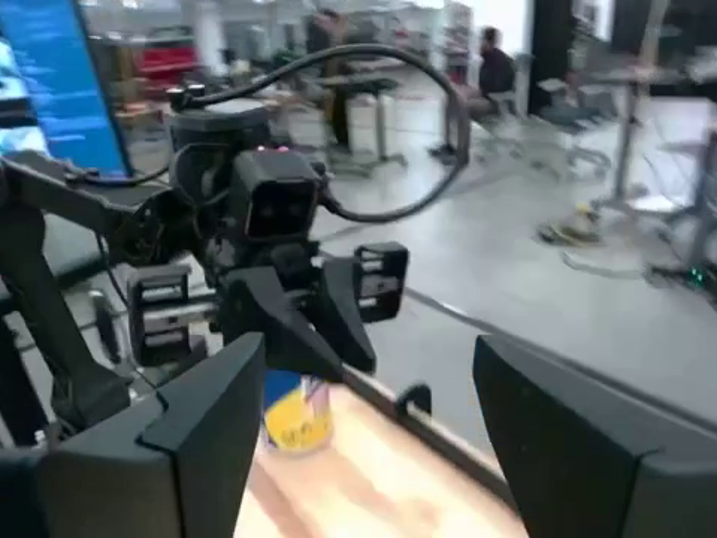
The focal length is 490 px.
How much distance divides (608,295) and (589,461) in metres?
3.054

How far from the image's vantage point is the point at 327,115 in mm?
5562

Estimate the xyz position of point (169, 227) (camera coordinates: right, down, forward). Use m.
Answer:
(-0.147, -0.032, 0.367)

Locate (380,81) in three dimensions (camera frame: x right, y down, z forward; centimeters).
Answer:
(22.5, -201.8, 523.5)

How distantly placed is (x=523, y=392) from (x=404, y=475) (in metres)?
0.608

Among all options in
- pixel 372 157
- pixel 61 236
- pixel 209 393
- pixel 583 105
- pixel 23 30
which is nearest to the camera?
pixel 209 393

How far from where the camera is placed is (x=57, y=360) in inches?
21.47

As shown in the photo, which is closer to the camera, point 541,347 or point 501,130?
point 541,347

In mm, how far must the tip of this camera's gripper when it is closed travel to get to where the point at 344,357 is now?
162

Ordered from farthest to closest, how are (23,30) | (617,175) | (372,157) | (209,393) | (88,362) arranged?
1. (372,157)
2. (617,175)
3. (23,30)
4. (88,362)
5. (209,393)

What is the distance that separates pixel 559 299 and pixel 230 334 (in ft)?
9.076

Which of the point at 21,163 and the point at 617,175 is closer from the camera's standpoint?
the point at 21,163

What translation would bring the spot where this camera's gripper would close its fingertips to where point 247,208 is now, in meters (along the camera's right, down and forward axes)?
(-0.068, -0.054, 0.170)

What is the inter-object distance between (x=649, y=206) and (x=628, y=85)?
0.854m

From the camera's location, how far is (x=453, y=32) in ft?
17.562

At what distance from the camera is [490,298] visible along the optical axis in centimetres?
283.0

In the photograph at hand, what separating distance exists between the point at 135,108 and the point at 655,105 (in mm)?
5178

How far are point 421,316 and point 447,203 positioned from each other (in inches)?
75.82

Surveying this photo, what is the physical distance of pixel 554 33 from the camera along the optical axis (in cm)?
517.1

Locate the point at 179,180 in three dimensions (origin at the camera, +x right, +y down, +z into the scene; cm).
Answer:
(-12.5, -6.2, 32.9)

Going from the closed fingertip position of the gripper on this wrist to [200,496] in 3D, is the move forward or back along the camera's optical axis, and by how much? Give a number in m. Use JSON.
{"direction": "back", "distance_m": 0.043}

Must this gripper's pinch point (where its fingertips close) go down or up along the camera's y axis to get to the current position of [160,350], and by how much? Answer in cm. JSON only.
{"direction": "down", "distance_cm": 2.8}

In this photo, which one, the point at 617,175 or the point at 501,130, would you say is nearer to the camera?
the point at 617,175

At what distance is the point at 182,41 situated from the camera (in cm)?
523.5

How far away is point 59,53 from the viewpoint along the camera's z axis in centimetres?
82.2

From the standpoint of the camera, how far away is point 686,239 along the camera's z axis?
130.99 inches

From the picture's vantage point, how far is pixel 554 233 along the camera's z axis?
3.590 m
